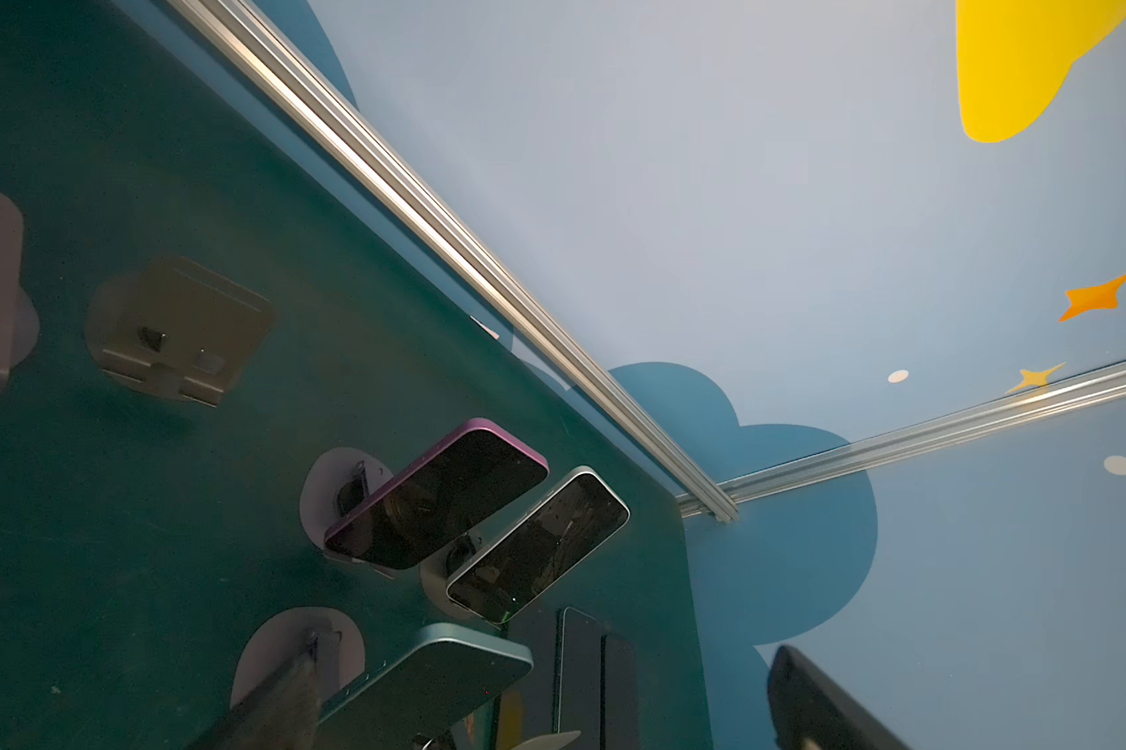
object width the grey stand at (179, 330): 4.1 in
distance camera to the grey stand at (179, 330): 9.2 in
